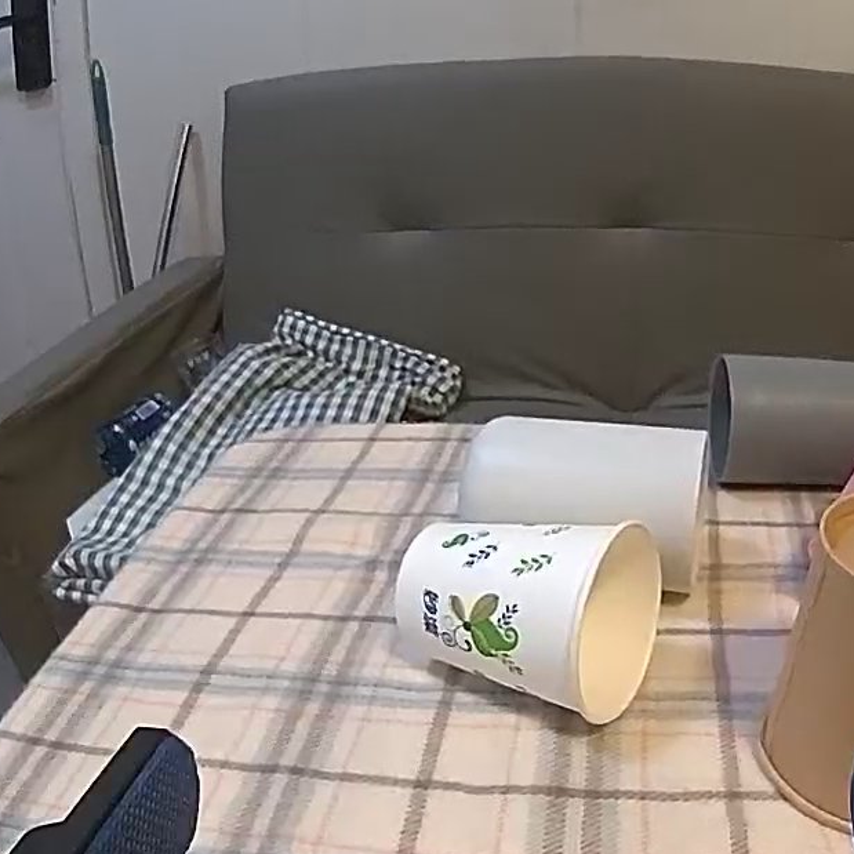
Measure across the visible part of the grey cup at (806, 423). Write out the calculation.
Real span ≈ 7.0 cm
Endpoints: (805, 489), (808, 358)
Span in pixels = √((808 - 805)² + (489 - 358)²) = 131 px
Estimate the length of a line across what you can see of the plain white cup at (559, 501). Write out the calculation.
Real span ≈ 10.2 cm
Endpoints: (458, 495), (705, 512)
Span in pixels = √((705 - 458)² + (512 - 495)²) = 248 px
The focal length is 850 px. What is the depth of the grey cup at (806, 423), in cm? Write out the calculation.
Depth = focal length × real span / span in pixels = 850 × 7.0 / 131 = 45.4 cm
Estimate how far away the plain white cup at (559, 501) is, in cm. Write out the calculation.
Depth = focal length × real span / span in pixels = 850 × 10.2 / 248 = 35.0 cm
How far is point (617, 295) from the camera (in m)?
1.04
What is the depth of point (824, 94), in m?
0.92
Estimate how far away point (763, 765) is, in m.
0.28
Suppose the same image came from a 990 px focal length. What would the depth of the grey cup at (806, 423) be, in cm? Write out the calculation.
Depth = focal length × real span / span in pixels = 990 × 7.0 / 131 = 52.9 cm
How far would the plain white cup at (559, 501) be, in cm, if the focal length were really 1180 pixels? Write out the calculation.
Depth = focal length × real span / span in pixels = 1180 × 10.2 / 248 = 48.5 cm
